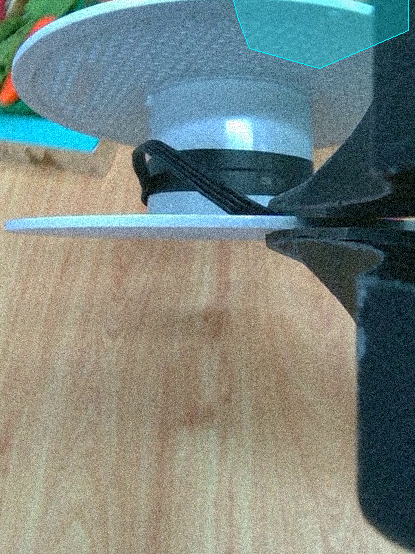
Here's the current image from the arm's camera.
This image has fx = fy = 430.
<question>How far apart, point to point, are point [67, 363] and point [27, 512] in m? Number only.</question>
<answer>0.122</answer>
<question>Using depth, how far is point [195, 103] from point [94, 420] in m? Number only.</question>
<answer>0.336</answer>
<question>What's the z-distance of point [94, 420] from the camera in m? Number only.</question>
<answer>0.418</answer>
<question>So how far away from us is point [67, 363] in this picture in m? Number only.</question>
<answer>0.442</answer>
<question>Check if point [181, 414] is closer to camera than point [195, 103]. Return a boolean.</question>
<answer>False</answer>
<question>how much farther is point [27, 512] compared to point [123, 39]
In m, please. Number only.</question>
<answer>0.260</answer>
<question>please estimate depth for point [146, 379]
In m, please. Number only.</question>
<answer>0.427</answer>
